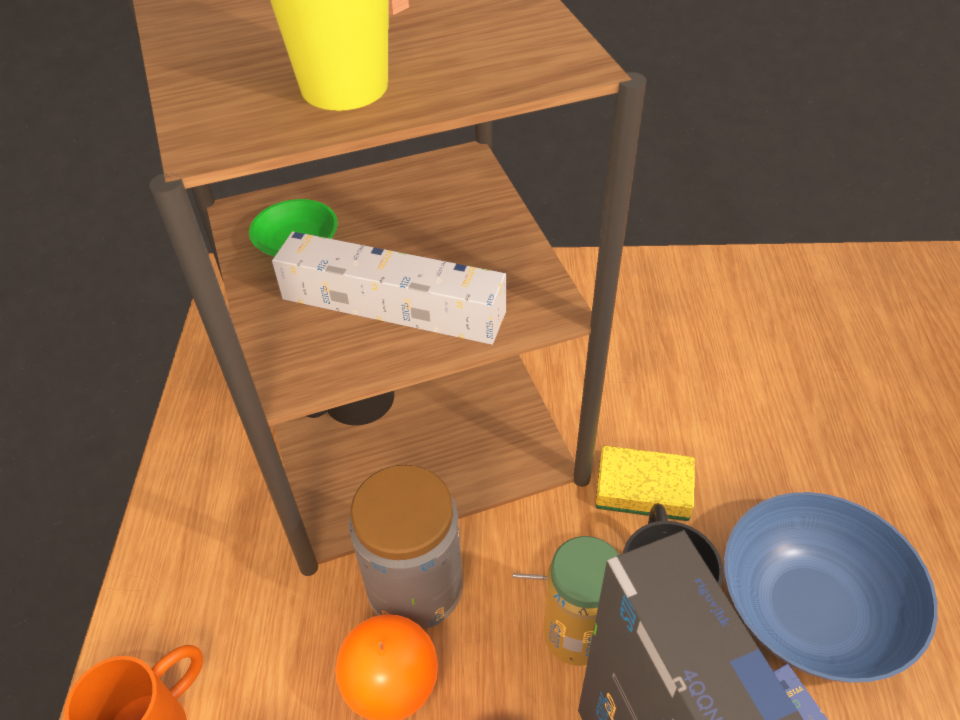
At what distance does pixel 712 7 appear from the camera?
110.18 inches

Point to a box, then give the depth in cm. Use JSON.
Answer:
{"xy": [392, 286], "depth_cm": 65.7}

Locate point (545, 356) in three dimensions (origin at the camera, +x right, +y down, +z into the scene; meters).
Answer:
(0.075, -0.004, 0.965)

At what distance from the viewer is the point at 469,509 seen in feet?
2.716

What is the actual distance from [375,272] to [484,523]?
0.959 ft

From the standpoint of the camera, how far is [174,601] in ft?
2.553

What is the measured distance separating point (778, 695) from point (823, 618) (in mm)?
337

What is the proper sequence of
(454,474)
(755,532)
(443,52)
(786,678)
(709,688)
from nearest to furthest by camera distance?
(709,688)
(443,52)
(786,678)
(755,532)
(454,474)

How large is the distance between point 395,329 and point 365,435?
0.768 ft

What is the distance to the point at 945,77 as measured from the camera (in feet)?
8.161

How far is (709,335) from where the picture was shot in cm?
98.1

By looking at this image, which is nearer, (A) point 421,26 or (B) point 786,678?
(A) point 421,26

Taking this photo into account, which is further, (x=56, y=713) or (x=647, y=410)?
(x=56, y=713)

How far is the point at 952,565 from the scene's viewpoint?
785mm

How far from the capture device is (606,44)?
2656 millimetres

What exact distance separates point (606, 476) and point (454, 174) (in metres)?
0.330

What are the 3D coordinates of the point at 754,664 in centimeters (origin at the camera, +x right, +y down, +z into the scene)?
(15.0, 16.7, 46.1)

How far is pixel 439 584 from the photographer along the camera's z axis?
0.702 metres
